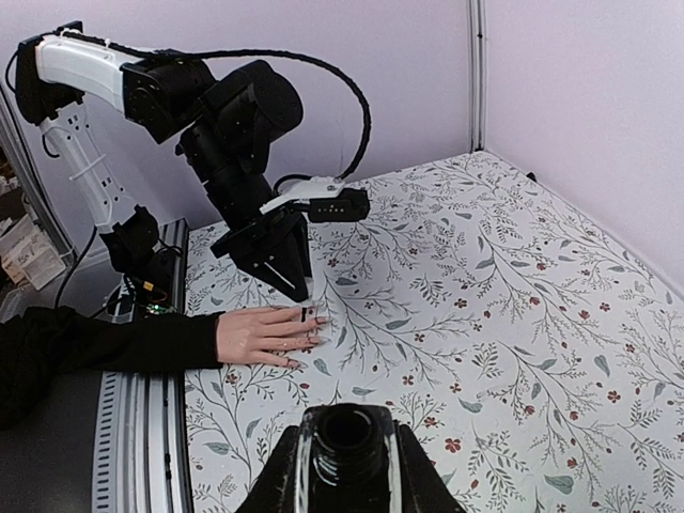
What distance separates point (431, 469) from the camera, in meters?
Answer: That's 0.068 m.
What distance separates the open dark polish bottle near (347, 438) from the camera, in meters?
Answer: That's 0.077 m.
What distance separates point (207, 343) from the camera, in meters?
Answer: That's 0.429 m.
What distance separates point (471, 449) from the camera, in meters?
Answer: That's 0.313 m.
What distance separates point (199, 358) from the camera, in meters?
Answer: That's 0.426 m.
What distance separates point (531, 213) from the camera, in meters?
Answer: That's 0.597 m.
